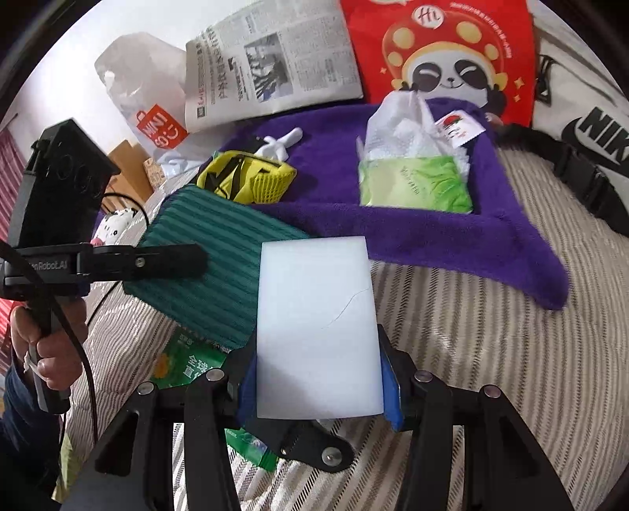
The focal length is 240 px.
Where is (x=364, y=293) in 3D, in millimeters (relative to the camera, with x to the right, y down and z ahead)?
(19, 11, 100)

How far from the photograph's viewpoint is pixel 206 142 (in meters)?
0.353

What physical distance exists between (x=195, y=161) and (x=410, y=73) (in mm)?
391

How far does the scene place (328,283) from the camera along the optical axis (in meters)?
0.103

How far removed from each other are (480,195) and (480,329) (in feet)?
0.313

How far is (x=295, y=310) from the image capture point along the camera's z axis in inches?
3.87

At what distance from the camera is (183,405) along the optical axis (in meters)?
0.061

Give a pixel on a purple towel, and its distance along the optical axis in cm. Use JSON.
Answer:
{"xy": [432, 228], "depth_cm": 12.4}

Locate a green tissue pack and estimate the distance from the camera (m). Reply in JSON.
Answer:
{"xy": [417, 185], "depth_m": 0.141}

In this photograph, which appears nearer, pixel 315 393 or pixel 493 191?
pixel 315 393

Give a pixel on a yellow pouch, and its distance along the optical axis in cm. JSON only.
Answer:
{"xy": [251, 176], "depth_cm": 20.1}

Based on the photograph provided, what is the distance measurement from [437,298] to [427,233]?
0.038 metres

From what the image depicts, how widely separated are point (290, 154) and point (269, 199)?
0.114m

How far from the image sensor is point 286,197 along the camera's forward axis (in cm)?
22.4

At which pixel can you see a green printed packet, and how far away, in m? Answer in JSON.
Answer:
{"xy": [184, 361], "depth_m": 0.149}

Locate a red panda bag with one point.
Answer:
(444, 52)

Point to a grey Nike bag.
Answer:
(589, 130)

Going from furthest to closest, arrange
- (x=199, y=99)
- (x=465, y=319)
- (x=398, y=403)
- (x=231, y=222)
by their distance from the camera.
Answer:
(x=199, y=99), (x=231, y=222), (x=465, y=319), (x=398, y=403)

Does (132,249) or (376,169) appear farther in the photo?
(376,169)

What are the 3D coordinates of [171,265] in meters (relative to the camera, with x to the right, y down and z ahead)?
(-0.081, -0.001, 0.116)

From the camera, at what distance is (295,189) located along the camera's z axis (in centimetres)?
22.9

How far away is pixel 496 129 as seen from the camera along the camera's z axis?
198 mm

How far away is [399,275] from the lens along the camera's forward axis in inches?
5.76
